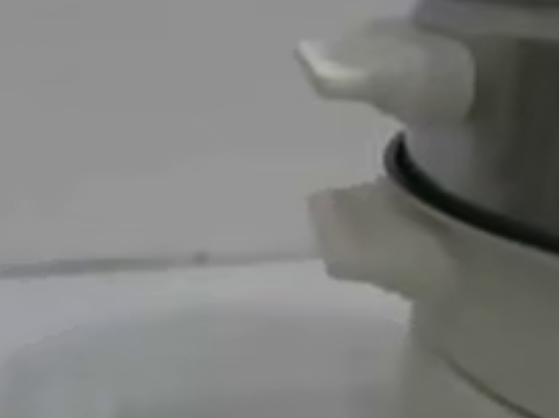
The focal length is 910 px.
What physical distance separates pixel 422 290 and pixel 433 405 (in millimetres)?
50

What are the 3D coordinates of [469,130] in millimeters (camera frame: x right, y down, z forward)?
(54, -22, 292)

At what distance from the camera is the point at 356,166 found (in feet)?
2.25

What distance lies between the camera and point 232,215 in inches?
26.89

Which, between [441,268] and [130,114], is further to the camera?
[130,114]

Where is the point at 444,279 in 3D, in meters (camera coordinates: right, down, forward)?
(0.050, 0.023, 0.301)

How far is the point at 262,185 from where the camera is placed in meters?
0.68

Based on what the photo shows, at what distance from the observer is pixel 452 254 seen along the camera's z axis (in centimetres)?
29.9

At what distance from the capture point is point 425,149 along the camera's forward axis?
324 mm

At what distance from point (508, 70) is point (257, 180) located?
0.41 metres

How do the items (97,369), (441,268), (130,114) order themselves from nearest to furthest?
(441,268), (97,369), (130,114)

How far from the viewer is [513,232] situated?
27.3 centimetres

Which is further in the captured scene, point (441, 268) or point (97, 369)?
point (97, 369)

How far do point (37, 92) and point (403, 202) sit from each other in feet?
1.27

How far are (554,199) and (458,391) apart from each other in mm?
80

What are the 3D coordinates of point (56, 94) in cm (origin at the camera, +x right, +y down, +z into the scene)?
(-15.7, -8.1, 63.8)

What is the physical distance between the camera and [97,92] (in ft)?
2.11

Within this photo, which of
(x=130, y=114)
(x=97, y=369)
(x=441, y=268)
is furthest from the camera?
(x=130, y=114)

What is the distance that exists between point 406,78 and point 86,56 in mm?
391

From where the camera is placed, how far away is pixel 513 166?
0.909ft

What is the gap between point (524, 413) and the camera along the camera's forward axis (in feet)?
0.96

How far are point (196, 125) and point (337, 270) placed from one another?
0.36m
